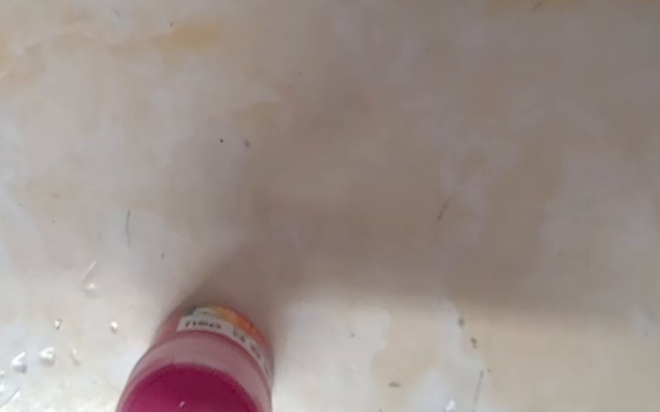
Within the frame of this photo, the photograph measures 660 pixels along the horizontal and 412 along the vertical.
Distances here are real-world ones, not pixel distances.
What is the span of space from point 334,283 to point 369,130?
39 millimetres

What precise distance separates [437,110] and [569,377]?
7.2 centimetres

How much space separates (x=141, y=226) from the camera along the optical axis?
0.479ft

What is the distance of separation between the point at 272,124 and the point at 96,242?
57 mm

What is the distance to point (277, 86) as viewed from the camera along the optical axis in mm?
145

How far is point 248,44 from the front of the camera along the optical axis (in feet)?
0.468

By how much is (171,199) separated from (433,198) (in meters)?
0.068

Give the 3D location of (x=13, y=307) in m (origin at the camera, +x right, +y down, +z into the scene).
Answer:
(-0.088, 0.027, 0.145)

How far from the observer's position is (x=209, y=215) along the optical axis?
0.484ft

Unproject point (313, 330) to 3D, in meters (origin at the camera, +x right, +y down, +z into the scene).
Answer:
(-0.006, 0.030, 0.155)

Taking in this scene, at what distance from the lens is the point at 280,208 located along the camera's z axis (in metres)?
0.149

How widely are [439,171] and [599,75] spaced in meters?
0.044

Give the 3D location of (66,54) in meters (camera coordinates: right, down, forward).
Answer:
(-0.071, -0.038, 0.137)

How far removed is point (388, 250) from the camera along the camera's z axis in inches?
6.05

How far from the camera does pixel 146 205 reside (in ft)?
0.477

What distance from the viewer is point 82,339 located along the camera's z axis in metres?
0.149

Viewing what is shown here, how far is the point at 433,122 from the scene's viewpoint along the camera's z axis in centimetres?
15.0

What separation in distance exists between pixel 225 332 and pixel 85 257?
0.046 metres
